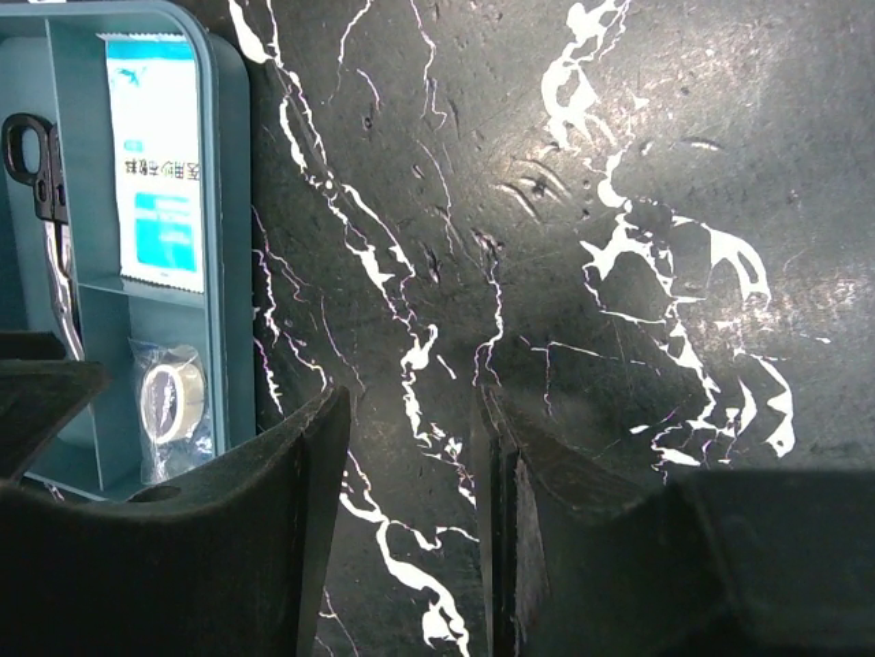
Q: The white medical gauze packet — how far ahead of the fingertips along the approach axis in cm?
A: 13.9 centimetres
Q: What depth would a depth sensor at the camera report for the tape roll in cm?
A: 24.1 centimetres
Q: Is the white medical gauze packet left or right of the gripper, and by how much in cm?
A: left 10.6 centimetres
